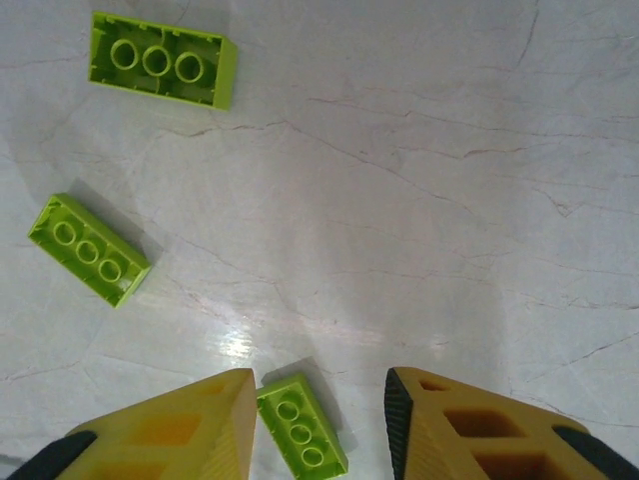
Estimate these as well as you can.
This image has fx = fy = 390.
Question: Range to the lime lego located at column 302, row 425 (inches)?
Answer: roughly 9 in

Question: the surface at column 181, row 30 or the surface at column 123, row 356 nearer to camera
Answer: the surface at column 181, row 30

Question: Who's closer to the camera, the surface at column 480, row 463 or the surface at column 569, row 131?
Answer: the surface at column 480, row 463

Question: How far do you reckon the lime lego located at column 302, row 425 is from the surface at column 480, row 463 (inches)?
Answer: roughly 7 in

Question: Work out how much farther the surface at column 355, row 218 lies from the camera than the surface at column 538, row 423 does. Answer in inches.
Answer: roughly 6 in

